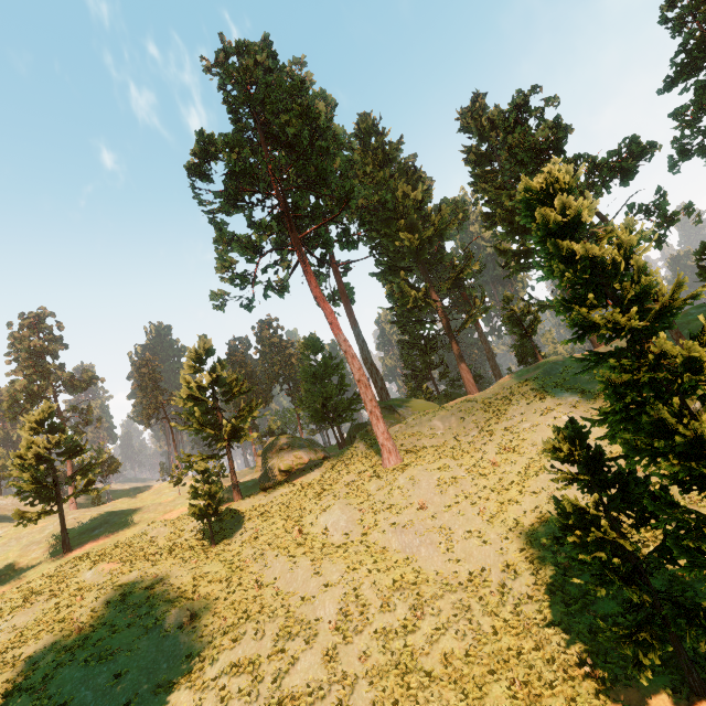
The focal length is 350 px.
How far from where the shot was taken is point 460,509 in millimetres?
22531

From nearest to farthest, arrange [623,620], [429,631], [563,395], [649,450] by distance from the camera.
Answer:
[649,450], [623,620], [429,631], [563,395]

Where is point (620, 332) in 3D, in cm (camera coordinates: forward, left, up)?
(1015, -769, 59)

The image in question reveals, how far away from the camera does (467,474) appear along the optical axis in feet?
85.6

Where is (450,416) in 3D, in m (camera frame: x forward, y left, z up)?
(35.22, -9.74, -6.33)

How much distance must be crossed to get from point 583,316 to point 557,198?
3580mm

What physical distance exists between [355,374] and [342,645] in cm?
1846

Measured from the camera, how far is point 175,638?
60.4 ft

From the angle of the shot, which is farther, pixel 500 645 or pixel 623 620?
pixel 500 645

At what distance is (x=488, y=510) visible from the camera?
2205 cm

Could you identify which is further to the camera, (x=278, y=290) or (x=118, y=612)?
(x=278, y=290)

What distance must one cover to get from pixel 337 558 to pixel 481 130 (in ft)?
181

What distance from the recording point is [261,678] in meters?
15.4

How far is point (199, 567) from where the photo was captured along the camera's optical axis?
2342 cm

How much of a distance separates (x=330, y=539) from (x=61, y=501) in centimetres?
2601

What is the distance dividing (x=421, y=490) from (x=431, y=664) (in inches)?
420

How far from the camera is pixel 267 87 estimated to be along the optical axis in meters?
38.9

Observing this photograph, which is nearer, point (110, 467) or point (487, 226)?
point (487, 226)

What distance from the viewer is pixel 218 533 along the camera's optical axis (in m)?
28.3

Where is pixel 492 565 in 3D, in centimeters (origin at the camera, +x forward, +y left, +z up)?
(1872, -740, -1126)

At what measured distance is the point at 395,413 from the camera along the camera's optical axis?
43.9 m

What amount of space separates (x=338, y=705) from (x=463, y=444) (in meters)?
20.3

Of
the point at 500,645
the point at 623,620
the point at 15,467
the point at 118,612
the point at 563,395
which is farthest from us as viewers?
the point at 15,467
